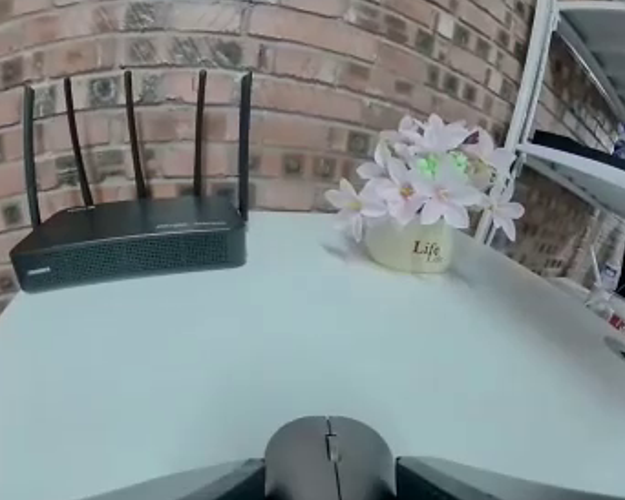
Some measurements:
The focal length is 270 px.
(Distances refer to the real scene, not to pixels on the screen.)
From pixel (72,387) to pixel (395,409) it is 0.208 m.
Along the camera's viewing axis, pixel (395,409) is 0.146 m out.
Pixel (430,93) is at a depth of 0.564 m.
Along the camera's viewing axis, pixel (72,387) is 0.129 m out.
Going straight from pixel (97,270) to pixel (470,311) covers 0.393 m.
Measured point to point, pixel (430,93) and pixel (333,146) are 0.254 m apart.
Along the depth axis, pixel (333,146) lies beyond pixel (470,311) by 0.268 m.
